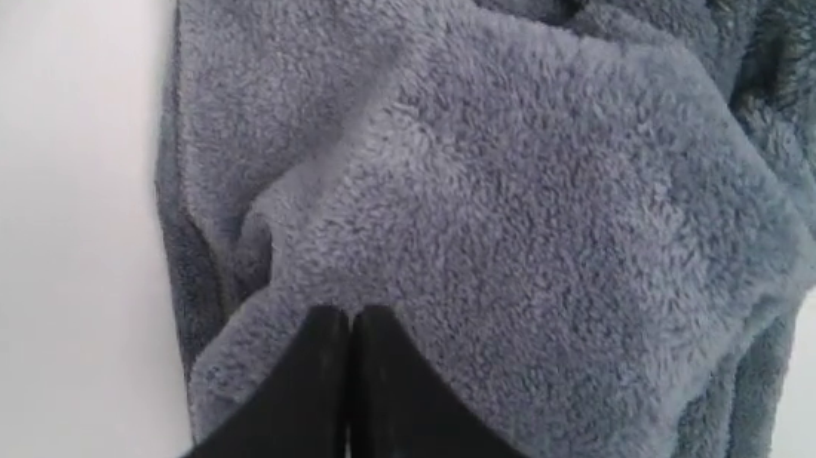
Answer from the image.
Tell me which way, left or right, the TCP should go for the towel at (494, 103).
right
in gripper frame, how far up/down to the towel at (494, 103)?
3.5 cm up
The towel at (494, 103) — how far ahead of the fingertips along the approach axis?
6.2 cm
